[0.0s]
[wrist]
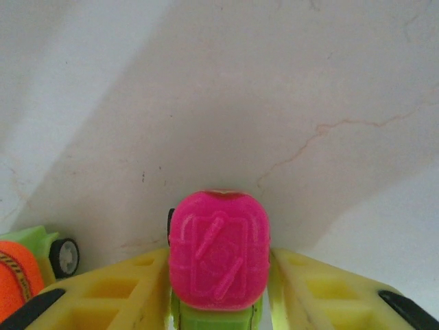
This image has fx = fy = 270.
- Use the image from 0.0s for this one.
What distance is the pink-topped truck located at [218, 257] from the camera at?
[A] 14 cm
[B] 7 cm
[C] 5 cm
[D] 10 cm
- B
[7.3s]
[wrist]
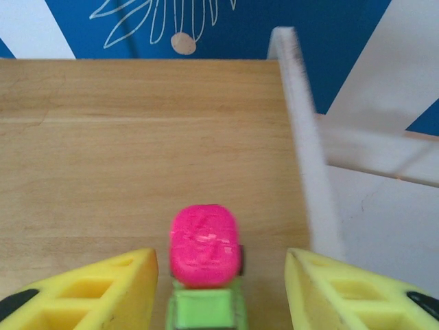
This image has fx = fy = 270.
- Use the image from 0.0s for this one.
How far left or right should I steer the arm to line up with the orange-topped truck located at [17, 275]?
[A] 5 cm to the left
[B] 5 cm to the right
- A
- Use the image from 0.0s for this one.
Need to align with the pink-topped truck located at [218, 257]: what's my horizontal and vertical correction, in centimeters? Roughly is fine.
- 0 cm to the left, then 2 cm up
